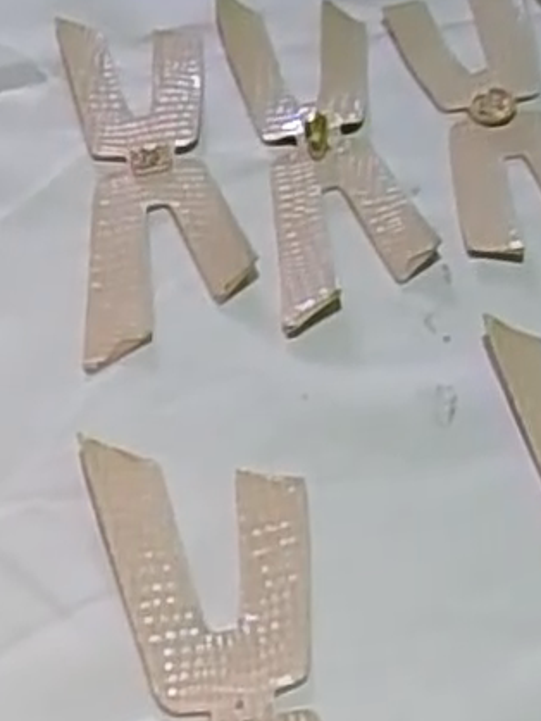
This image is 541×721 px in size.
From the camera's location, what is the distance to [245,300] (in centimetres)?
54.5

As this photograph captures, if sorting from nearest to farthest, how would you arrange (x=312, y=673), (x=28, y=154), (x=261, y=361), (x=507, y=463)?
(x=312, y=673) < (x=507, y=463) < (x=261, y=361) < (x=28, y=154)

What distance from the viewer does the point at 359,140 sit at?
598mm

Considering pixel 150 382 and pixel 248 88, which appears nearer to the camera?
pixel 150 382

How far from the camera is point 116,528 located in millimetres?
480

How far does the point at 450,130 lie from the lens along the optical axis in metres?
0.60

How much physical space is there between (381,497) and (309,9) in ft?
1.02

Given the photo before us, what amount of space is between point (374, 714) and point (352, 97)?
315 mm

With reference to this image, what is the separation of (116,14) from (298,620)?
38.2 cm

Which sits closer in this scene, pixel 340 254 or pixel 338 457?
pixel 338 457

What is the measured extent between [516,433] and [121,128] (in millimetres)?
269

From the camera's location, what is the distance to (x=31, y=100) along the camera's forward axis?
2.114 ft

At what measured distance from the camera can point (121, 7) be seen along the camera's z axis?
68.5 cm

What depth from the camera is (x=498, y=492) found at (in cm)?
47.1

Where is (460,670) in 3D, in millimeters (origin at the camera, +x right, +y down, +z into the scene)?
(68, 111, 432)

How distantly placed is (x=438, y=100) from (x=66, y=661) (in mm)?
332

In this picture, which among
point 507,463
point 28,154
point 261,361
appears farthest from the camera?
point 28,154

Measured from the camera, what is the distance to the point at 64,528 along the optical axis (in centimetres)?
48.5

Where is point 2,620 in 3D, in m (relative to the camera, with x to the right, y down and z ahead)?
(-0.100, 0.097, 0.466)

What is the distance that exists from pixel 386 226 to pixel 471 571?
182 millimetres

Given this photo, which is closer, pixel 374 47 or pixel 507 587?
pixel 507 587

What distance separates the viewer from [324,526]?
0.48 m

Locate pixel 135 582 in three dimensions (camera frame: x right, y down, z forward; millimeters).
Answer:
(-51, 84, 467)
